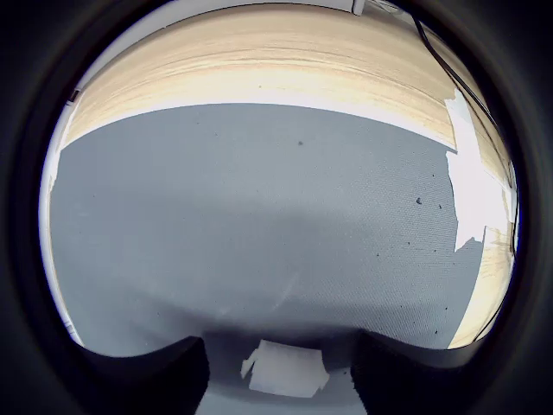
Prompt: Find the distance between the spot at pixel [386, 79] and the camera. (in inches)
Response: approx. 3.0in

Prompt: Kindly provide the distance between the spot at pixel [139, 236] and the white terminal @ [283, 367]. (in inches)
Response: approx. 3.0in

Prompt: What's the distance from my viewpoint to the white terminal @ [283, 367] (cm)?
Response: approx. 6.1cm

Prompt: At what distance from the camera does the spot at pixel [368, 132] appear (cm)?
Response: approx. 7.8cm

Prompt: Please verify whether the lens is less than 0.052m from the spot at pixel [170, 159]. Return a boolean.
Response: false

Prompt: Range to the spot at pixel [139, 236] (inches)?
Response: approx. 3.4in

